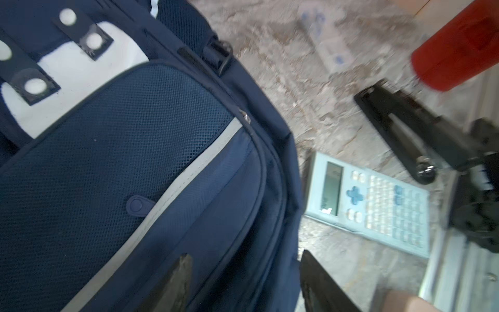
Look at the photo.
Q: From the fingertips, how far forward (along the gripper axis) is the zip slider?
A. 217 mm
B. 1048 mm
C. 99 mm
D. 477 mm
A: C
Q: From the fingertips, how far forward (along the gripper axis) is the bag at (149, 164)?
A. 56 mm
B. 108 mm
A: A
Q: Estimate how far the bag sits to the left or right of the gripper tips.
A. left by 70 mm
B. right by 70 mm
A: A
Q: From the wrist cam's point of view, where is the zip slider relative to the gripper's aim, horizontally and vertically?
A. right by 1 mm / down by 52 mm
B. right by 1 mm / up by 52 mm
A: B
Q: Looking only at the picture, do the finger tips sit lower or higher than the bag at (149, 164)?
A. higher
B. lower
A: B
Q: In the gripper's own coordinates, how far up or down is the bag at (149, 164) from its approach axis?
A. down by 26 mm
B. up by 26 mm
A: B
